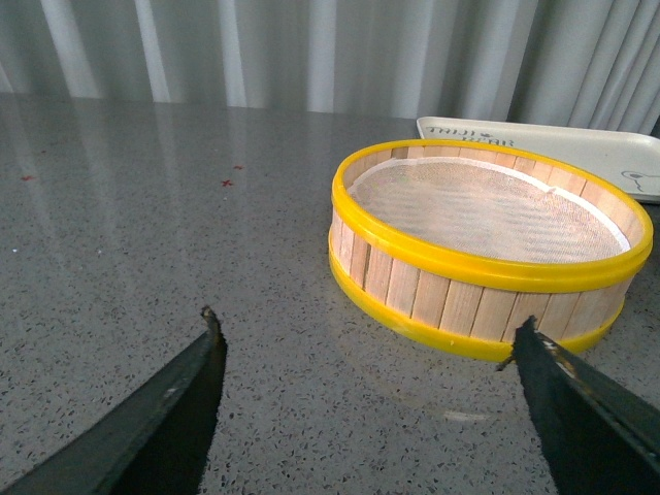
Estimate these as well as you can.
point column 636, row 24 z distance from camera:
60.5 cm
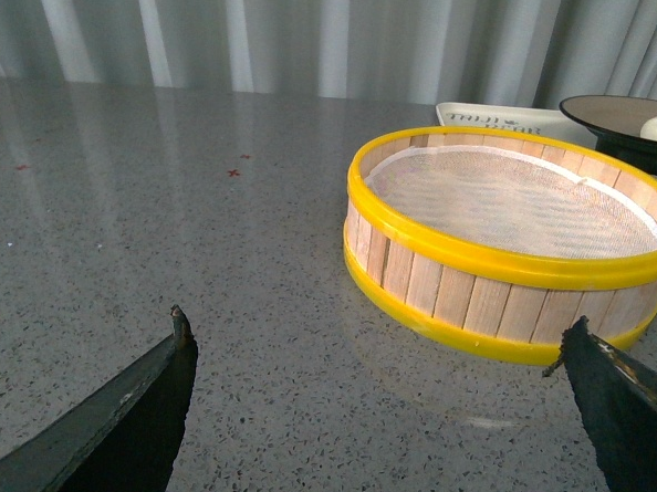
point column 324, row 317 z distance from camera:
26.8 cm
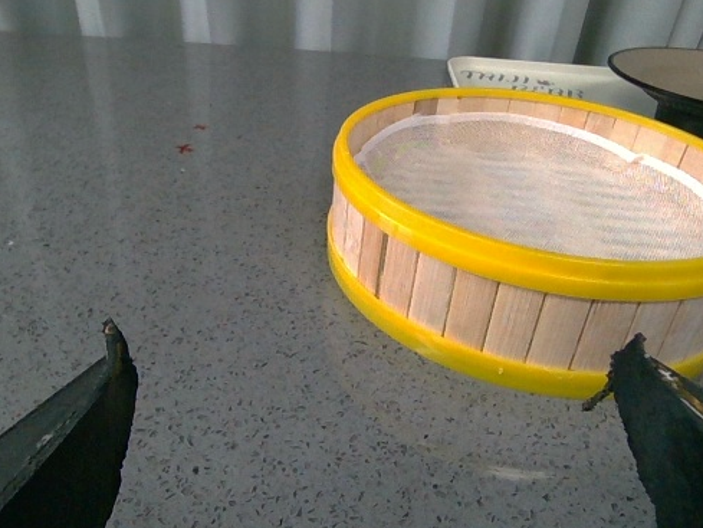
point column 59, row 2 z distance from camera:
70.9 cm
